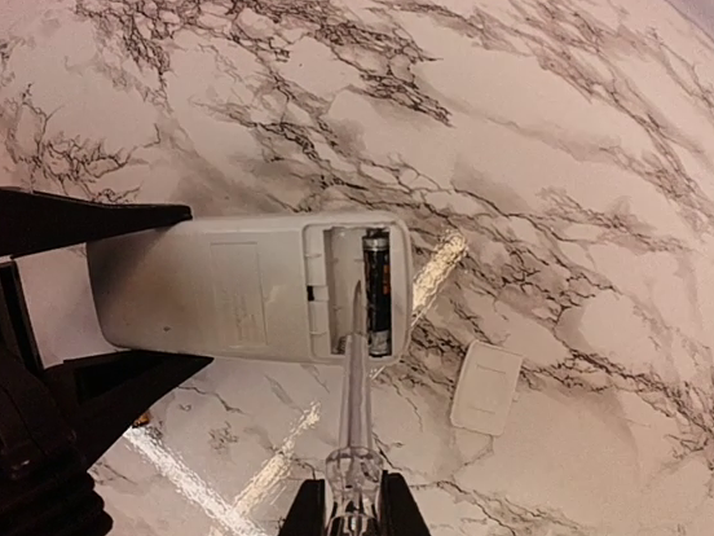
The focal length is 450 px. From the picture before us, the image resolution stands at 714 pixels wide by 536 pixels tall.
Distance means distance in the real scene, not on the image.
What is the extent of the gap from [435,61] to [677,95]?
22.5cm

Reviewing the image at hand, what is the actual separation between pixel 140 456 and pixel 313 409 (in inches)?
4.18

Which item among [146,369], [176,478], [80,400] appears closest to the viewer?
[80,400]

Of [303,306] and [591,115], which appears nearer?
[303,306]

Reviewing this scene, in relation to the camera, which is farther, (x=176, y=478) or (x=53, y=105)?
(x=53, y=105)

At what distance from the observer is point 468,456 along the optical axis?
228mm

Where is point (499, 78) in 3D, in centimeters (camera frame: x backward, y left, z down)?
(-29.1, -10.4, -13.6)

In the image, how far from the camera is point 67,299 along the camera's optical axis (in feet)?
0.79

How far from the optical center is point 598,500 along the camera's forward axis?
0.22m

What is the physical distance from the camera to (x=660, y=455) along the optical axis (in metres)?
0.23

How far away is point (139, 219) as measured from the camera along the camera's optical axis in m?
0.14

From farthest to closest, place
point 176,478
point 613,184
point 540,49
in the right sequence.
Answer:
1. point 540,49
2. point 613,184
3. point 176,478

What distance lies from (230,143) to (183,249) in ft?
0.45

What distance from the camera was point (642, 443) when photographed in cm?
23.0

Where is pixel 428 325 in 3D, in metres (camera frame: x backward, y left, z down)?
(-0.245, -0.040, 0.032)

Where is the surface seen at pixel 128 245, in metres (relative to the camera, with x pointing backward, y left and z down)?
(-0.157, 0.088, -0.009)

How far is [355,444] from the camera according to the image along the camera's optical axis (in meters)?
0.09

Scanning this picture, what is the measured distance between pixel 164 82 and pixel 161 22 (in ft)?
0.22

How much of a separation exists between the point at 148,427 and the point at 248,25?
0.940ft

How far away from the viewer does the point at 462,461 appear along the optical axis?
0.23 meters

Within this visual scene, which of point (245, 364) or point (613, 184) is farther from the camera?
point (613, 184)

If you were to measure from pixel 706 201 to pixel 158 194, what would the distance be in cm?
40.2

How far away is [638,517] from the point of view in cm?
21.8
